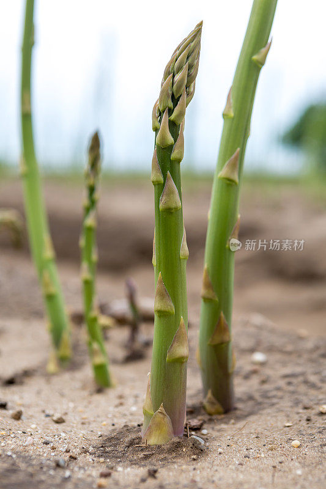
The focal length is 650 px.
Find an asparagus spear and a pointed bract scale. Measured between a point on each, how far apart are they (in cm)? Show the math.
Asparagus spear: at (170, 248), depth ≈ 27.6 cm
Pointed bract scale: at (147, 408), depth ≈ 28.9 cm
Offset across the image ≈ 7.2 cm
Depth offset = 28.9 - 27.6 = 1.3 cm
Straight-line distance = √(offset across the image² + depth offset²) = √(7.2² + 1.3²) = 7.3 cm
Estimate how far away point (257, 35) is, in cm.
30.4
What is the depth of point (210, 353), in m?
0.331
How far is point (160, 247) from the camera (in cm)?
27.7
